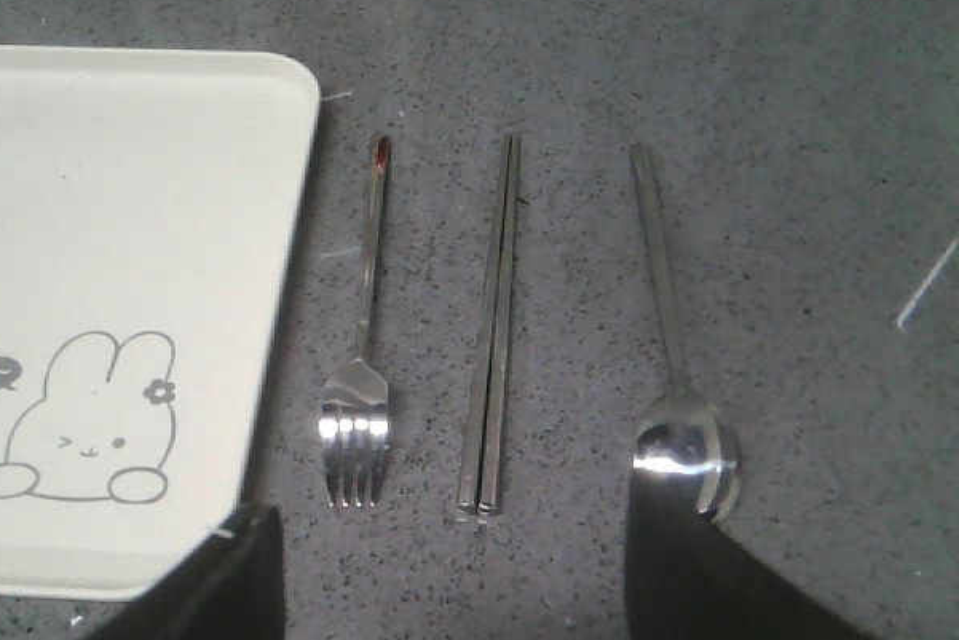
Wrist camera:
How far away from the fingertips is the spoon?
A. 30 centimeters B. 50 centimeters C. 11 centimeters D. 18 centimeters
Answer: D
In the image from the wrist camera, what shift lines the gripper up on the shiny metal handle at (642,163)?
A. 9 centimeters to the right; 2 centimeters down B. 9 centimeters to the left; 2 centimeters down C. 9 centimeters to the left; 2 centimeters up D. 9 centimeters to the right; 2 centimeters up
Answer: D
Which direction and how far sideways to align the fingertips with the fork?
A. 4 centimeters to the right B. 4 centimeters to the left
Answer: B
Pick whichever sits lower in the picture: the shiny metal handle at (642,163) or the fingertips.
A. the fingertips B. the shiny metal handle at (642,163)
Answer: A
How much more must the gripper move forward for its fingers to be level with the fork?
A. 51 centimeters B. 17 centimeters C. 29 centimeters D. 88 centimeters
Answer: B
